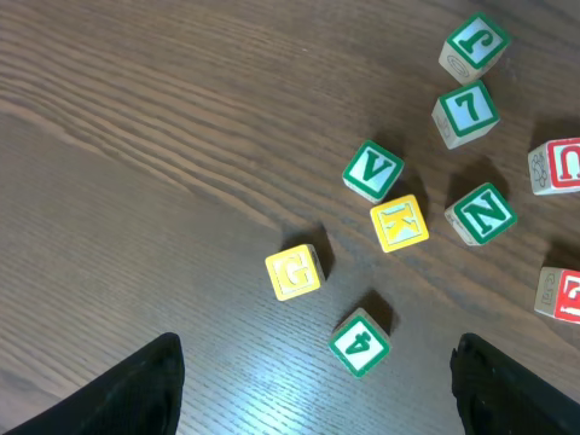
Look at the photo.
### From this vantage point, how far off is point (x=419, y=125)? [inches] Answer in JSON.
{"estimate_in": 10.9}

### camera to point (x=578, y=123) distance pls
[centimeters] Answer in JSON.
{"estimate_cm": 25.5}

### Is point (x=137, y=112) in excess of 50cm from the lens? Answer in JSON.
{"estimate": false}

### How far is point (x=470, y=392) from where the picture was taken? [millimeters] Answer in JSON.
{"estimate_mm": 83}

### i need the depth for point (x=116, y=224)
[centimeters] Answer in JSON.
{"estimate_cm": 32.0}

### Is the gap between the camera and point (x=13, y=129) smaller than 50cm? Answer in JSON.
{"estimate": true}

